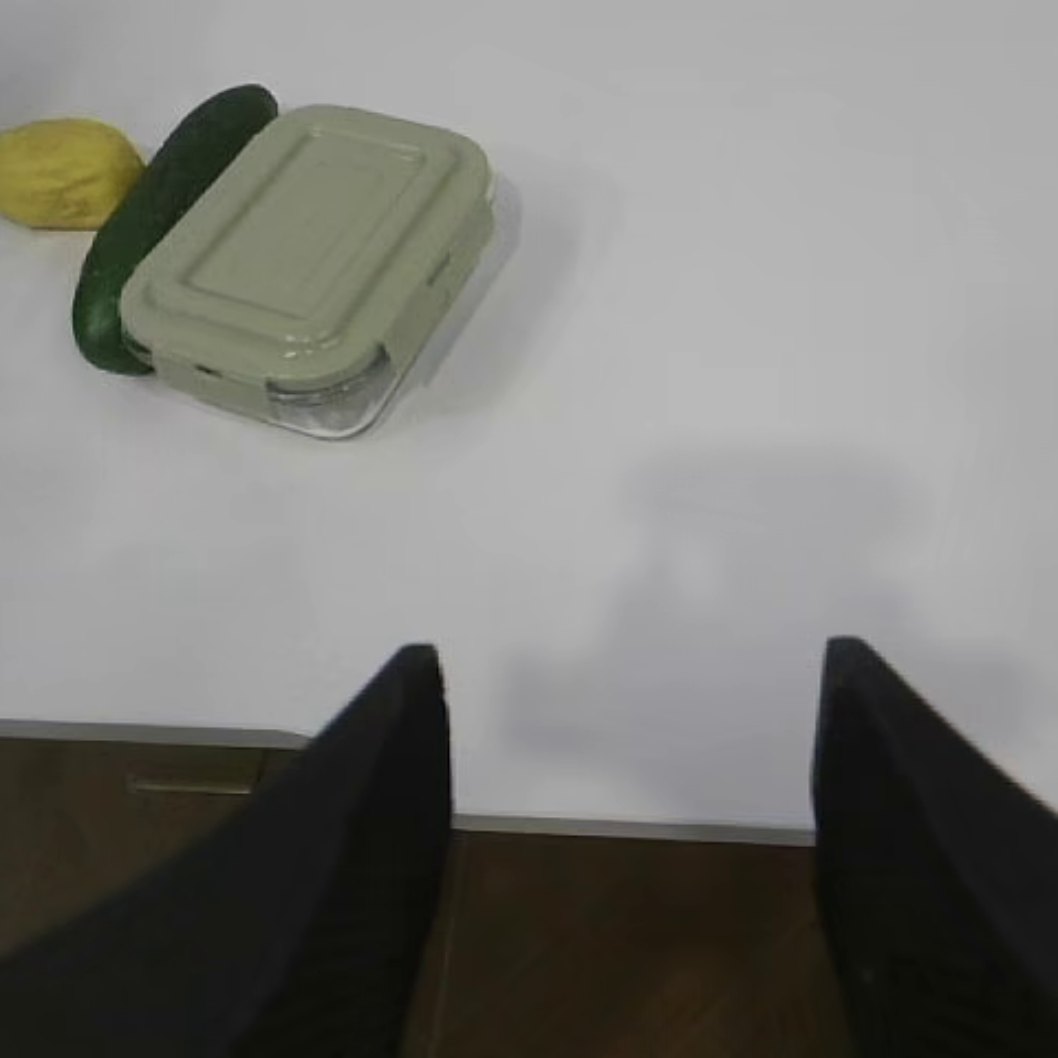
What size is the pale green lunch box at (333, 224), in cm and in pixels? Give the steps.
True size ≈ 13.2 cm
Endpoints: (216, 405), (402, 121)
Size in the image = √((402 − 216)² + (405 − 121)²) = 339 px
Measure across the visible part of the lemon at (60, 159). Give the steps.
True size ≈ 4.6 cm
Endpoints: (60, 120), (60, 228)
Size in the image = 228 − 120 = 108 px
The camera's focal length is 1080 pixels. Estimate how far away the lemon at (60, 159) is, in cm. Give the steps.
Distance = focal length × true size / size in the image = 1080 × 4.6 / 108 = 46.0 cm
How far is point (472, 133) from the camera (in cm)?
52.6
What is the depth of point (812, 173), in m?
0.506
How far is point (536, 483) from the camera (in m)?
0.408
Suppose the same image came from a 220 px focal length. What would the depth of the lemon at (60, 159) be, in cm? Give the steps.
Distance = focal length × true size / size in the image = 220 × 4.6 / 108 = 9.4 cm
